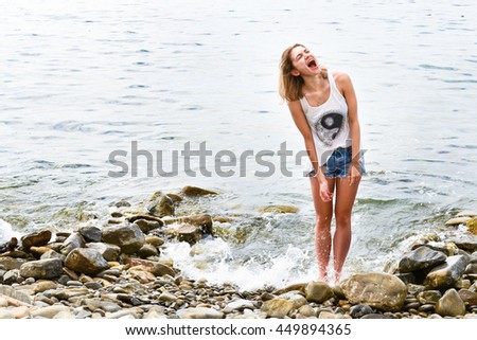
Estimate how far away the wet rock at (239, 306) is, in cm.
1112.2
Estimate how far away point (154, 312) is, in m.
10.41
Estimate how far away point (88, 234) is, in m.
14.26
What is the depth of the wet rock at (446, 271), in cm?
1172.8
